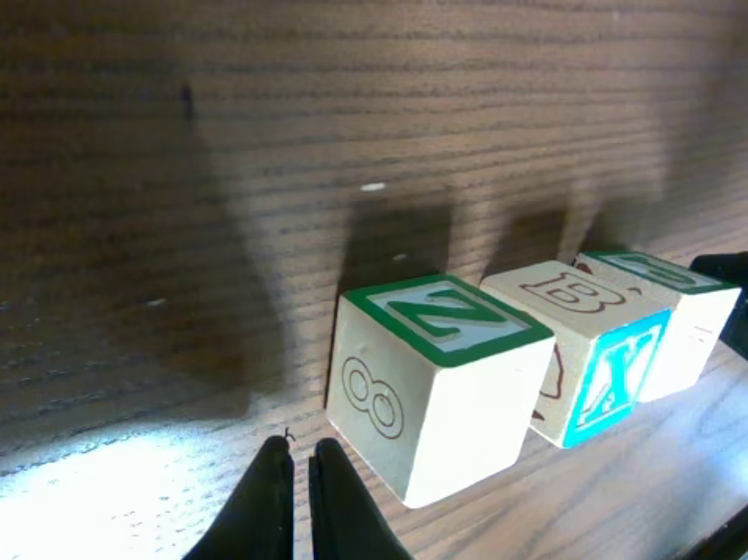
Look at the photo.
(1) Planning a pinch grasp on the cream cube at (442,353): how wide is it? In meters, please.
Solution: Around 0.039 m, I'd say.
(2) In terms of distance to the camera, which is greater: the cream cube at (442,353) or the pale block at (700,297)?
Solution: The pale block.
